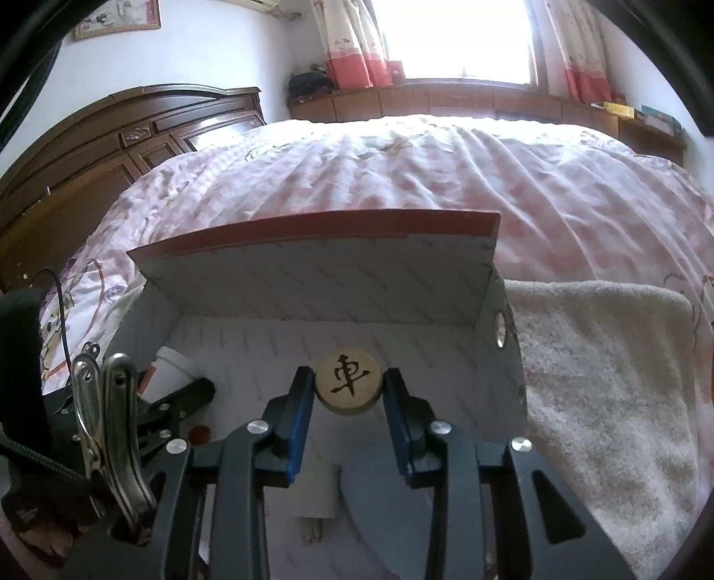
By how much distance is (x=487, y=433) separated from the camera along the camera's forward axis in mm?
118

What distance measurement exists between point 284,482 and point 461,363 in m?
0.12

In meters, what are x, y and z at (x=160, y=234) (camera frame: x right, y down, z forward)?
(-0.385, -0.149, 0.463)

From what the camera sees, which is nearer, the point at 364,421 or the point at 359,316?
the point at 364,421

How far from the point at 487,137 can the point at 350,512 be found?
0.48 meters

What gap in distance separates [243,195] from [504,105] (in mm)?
2170

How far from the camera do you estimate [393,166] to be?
0.33 metres

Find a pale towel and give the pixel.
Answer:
[602, 379]

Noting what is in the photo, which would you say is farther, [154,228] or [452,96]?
[452,96]

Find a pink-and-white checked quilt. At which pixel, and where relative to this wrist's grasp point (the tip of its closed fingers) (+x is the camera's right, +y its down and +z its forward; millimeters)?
[446, 178], offset (118, -187, 153)

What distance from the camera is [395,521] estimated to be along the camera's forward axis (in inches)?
3.73

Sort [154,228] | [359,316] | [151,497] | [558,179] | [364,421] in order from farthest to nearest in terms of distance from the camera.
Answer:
[154,228]
[558,179]
[359,316]
[364,421]
[151,497]

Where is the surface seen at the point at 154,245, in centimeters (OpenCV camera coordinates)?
(-14.6, -4.6, 16.9)

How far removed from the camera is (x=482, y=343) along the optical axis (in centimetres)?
14.6

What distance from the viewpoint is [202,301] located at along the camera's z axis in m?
0.22

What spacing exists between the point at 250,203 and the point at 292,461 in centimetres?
38.2

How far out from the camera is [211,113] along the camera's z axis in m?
1.13

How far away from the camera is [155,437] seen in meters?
0.10

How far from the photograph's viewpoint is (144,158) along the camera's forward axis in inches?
30.42
